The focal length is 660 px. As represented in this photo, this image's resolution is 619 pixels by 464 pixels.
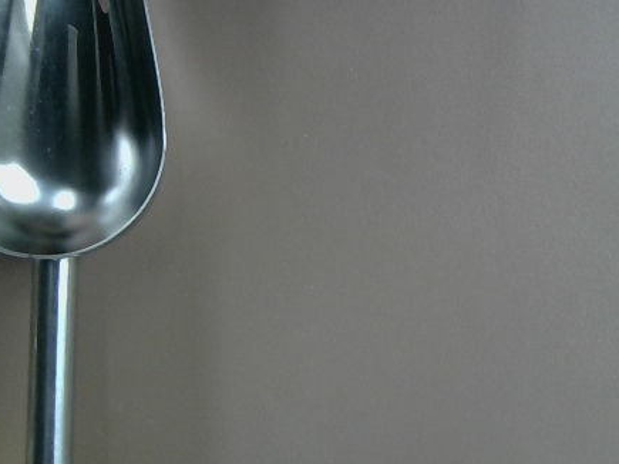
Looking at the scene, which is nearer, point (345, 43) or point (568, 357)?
point (345, 43)

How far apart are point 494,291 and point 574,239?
0.048 m

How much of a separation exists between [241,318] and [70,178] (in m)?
0.105

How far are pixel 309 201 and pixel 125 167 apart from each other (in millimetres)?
87

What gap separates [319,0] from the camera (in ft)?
1.019

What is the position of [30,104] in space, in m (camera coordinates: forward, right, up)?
(0.298, -0.124, 0.057)

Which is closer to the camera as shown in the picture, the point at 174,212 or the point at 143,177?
the point at 143,177

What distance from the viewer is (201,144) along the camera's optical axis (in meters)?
0.323

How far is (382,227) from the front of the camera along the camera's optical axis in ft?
1.073

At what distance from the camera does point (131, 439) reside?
0.347 meters

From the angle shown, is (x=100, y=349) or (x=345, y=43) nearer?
(x=345, y=43)

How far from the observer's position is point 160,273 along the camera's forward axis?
1.094 ft

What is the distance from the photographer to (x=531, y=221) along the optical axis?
1.066ft

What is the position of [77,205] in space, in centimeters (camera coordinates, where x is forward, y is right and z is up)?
(30.0, -10.3, 1.2)

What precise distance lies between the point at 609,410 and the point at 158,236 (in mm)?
247

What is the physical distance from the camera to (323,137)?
0.321m

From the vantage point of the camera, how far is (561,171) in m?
0.321

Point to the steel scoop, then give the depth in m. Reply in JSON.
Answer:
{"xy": [49, 108], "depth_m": 0.300}
